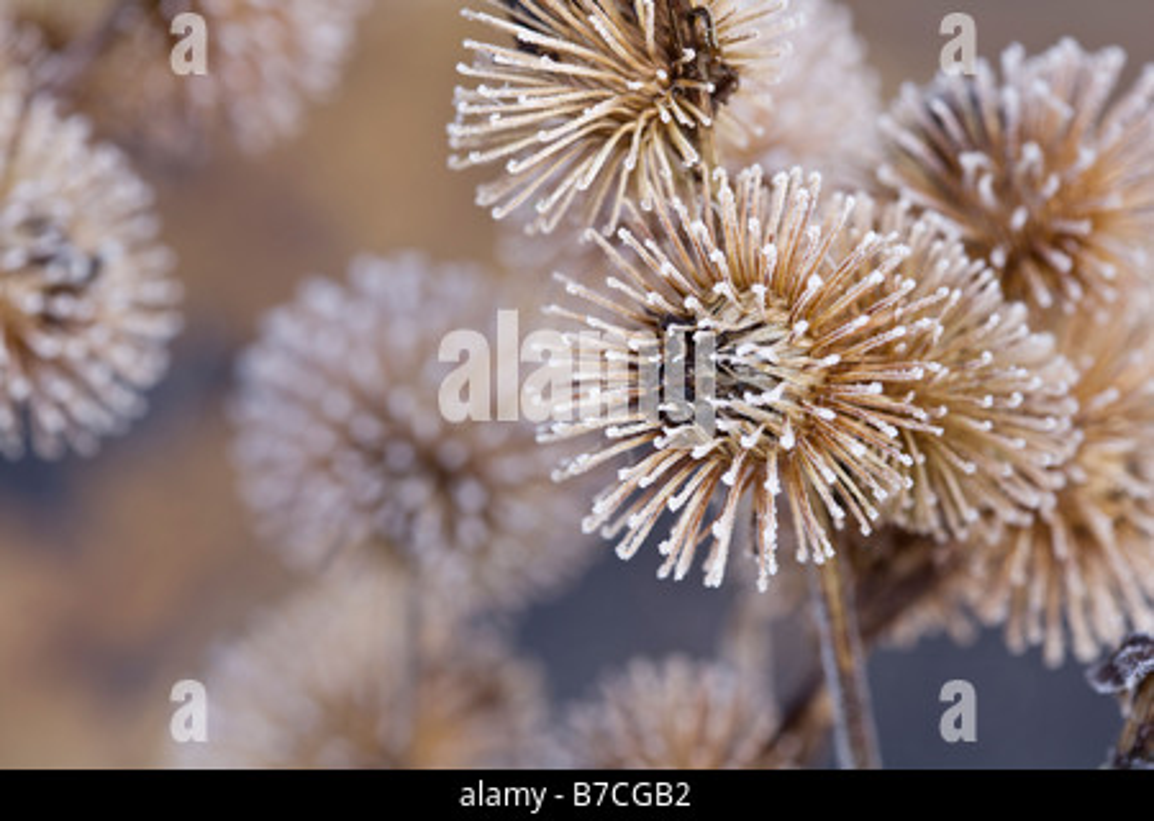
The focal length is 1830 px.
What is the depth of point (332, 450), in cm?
14.6
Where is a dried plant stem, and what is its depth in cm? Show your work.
Location: (844, 668)
Endpoints: (829, 560), (860, 768)
Size in pixels = √((860 − 829)² + (768 − 560)²) = 210 px
Physical size ≈ 1.4 cm
Depth = focal length × physical size / size in pixels = 1830 × 1.4 / 210 = 12.2 cm
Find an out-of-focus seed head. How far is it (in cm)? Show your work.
Location: (362, 691)
Endpoints: (206, 686), (542, 696)
Size in pixels = √((542 − 206)² + (696 − 686)²) = 336 px
Physical size ≈ 3.0 cm
Depth = focal length × physical size / size in pixels = 1830 × 3.0 / 336 = 16.3 cm
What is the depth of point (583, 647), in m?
0.204
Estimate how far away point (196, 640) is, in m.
0.206
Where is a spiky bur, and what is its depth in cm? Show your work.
Location: (747, 373)
Endpoints: (680, 573), (809, 178)
Size in pixels = √((809 − 680)² + (573 − 178)²) = 416 px
Physical size ≈ 2.4 cm
Depth = focal length × physical size / size in pixels = 1830 × 2.4 / 416 = 10.6 cm
